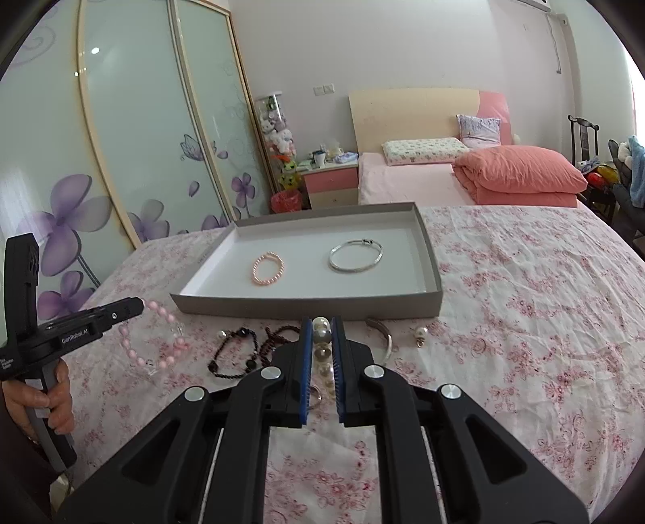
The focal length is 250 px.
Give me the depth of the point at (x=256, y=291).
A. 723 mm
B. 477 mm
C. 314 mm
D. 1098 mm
C

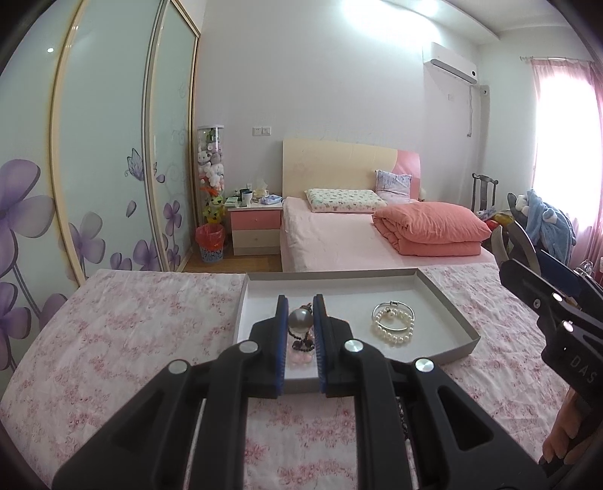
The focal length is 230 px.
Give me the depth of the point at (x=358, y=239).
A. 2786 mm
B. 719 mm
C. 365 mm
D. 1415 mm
D

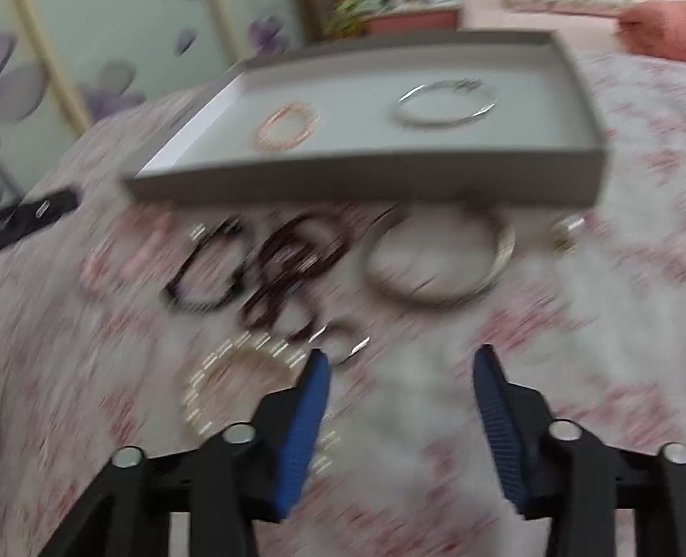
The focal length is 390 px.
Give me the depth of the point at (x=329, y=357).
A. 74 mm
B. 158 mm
B

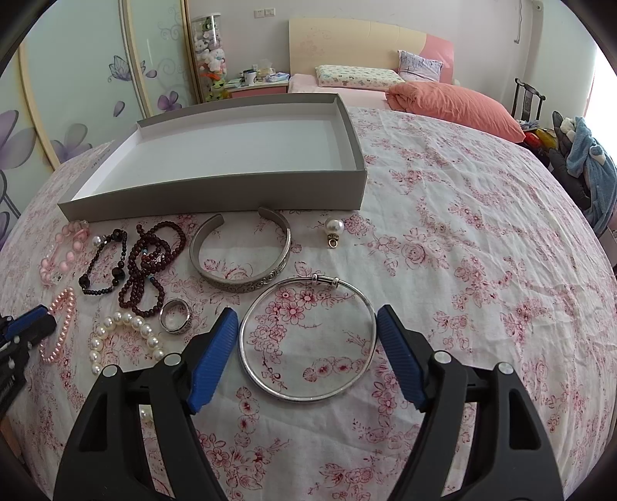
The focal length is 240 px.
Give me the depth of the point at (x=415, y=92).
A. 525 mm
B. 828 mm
B

